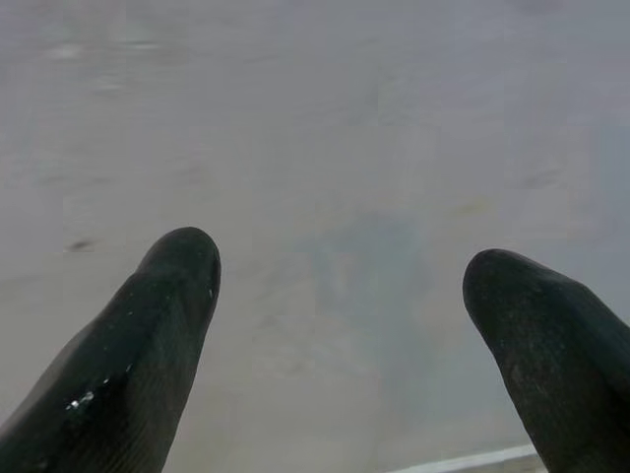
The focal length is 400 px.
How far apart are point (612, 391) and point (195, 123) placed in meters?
0.28

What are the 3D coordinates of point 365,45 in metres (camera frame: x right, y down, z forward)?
(0.035, -0.132, 0.276)

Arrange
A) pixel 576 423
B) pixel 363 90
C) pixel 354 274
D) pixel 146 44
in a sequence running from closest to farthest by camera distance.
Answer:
1. pixel 576 423
2. pixel 146 44
3. pixel 363 90
4. pixel 354 274

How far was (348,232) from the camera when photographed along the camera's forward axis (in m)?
0.37

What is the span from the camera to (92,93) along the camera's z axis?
26.3 centimetres

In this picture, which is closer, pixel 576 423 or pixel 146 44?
pixel 576 423

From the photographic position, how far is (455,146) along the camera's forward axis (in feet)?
1.11

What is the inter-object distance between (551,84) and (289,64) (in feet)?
0.70

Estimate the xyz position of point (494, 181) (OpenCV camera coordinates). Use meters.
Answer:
(0.166, -0.051, 0.369)

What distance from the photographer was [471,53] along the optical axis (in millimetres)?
293

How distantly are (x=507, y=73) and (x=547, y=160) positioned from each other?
10.4cm

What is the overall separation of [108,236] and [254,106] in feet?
0.54

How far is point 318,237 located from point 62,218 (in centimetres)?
21.1

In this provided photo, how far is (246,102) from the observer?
11.22 inches

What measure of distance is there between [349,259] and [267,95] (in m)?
0.18

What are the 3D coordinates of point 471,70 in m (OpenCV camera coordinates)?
(0.118, -0.126, 0.300)

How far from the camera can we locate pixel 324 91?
0.950 feet

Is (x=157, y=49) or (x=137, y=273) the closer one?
(x=137, y=273)

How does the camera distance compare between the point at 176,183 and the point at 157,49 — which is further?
the point at 176,183

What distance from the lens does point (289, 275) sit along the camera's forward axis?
0.39m

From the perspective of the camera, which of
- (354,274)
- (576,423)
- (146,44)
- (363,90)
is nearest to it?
(576,423)

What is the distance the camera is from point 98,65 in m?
0.25

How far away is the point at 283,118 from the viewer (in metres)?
0.30
